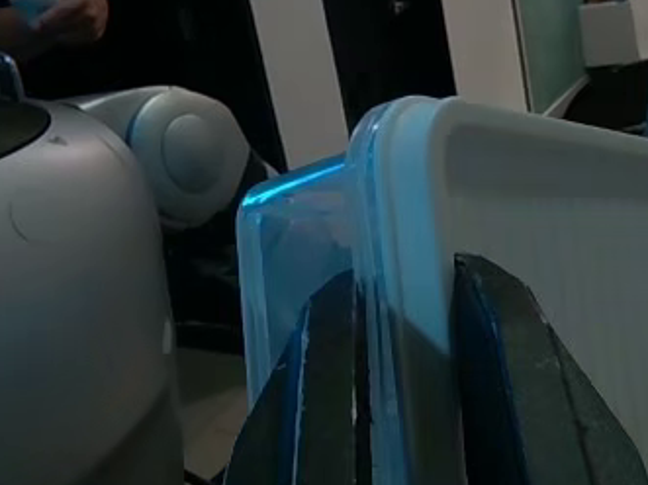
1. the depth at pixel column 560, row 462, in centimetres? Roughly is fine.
7 centimetres.
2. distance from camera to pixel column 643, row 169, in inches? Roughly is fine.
7 inches.
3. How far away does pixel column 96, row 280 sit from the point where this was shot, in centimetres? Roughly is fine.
36 centimetres.
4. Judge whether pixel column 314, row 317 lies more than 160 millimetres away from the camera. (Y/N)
N.
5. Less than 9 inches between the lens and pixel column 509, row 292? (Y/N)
Y.
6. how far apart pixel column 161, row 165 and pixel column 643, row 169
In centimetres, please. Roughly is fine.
30 centimetres.
